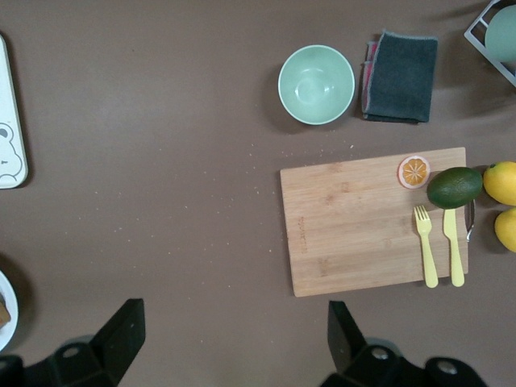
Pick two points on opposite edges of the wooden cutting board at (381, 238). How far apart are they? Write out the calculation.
Real size ≈ 23.8 cm
Edge pixels: (371, 159), (387, 285)
Apparent size = √((387 - 371)² + (285 - 159)²) = 127 px
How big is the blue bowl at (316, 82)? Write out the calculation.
Real size ≈ 12.0 cm
Edge pixels: (316, 45), (316, 124)
Apparent size = 124 - 45 = 79 px
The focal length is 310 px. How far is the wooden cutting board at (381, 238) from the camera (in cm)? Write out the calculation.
Distance = focal length × real size / apparent size = 310 × 23.8 / 127 = 58.1 cm
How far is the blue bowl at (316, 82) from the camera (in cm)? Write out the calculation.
Distance = focal length × real size / apparent size = 310 × 12.0 / 79 = 47.1 cm
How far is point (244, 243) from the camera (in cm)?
57.5
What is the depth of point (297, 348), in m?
0.609
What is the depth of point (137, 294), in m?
0.585
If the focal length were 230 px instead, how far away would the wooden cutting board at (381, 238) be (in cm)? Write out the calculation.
Distance = focal length × real size / apparent size = 230 × 23.8 / 127 = 43.1 cm
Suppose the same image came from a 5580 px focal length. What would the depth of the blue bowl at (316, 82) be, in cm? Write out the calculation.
Distance = focal length × real size / apparent size = 5580 × 12.0 / 79 = 847.6 cm
